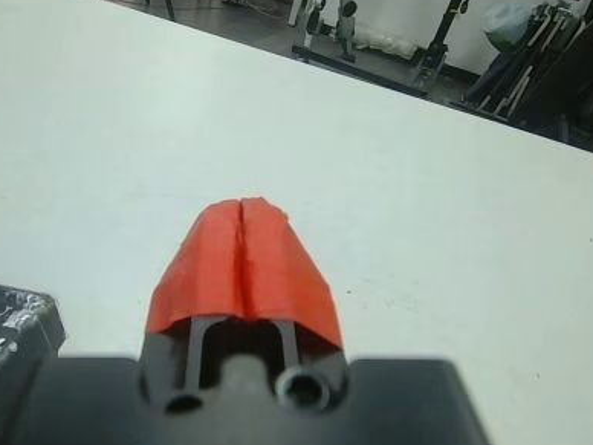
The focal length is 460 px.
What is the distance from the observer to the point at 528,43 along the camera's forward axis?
9.473ft

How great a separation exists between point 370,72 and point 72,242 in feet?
10.124

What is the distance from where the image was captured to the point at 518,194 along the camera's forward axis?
471 mm

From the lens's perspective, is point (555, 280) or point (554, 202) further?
point (554, 202)

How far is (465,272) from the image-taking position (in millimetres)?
341

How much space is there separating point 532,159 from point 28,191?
1.703 feet

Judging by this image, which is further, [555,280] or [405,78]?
[405,78]

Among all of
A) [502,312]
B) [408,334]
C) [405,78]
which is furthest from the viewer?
[405,78]

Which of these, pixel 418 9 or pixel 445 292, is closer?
pixel 445 292

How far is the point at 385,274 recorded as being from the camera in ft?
1.030

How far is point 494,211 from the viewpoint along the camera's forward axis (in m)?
0.429

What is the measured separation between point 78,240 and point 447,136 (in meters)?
0.427

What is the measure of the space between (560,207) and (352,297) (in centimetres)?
28.9

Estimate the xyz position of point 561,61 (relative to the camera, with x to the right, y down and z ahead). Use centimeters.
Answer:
(95.5, -57.9, 182.6)

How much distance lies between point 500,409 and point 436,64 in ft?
10.636

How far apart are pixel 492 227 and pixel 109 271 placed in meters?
0.314

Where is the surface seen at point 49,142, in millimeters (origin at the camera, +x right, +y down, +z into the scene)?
(-188, -61, 332)

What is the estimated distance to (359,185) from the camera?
404 millimetres

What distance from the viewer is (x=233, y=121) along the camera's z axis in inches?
17.35

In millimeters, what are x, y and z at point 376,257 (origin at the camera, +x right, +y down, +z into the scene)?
(55, 25, 326)

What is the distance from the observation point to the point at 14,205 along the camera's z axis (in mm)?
267

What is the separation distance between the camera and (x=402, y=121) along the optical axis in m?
0.551

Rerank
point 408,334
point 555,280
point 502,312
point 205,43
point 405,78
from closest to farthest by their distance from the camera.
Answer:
point 408,334 < point 502,312 < point 555,280 < point 205,43 < point 405,78
